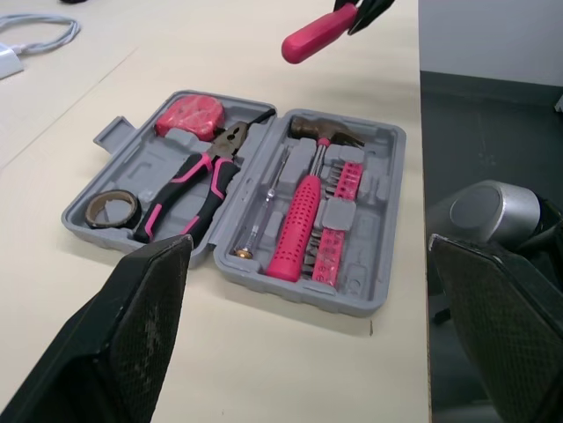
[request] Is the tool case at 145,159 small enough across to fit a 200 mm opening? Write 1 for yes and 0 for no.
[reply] 1
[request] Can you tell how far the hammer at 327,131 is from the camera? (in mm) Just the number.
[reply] 326
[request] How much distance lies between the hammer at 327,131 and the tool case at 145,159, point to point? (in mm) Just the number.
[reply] 171
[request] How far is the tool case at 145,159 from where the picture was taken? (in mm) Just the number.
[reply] 317
